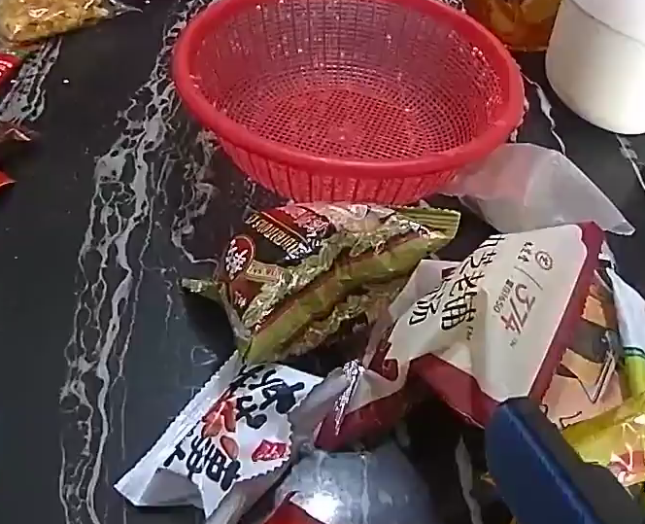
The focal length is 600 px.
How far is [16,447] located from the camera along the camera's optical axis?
203mm

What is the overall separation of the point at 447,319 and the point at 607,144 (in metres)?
0.238

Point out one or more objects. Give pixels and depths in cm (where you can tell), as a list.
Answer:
- empty red mesh basket (349, 84)
- green foil pack (324, 278): 20.7 cm
- white packet (218, 434): 18.4 cm
- white-and-maroon bag (499, 317): 18.5 cm
- black marble table (62, 307): 24.7 cm

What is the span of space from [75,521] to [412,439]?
0.131 meters

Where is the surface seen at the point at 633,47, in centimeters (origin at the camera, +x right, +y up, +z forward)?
(18.8, 12.1, 30.2)

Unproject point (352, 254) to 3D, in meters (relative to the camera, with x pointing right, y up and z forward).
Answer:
(0.011, 0.003, 0.213)

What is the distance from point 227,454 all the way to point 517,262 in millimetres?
115

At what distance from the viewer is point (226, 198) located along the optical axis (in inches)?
11.71

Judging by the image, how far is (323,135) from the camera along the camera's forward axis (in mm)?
330

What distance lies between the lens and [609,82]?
0.329 metres

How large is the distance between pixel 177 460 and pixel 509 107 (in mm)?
210

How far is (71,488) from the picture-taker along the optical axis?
0.198m

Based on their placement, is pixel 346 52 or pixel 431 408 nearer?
pixel 431 408

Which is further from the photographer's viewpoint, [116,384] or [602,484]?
[116,384]

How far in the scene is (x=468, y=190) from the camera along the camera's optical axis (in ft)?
0.866

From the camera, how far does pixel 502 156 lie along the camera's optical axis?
274mm

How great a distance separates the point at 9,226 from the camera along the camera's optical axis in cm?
27.3

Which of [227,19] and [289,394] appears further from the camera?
[227,19]
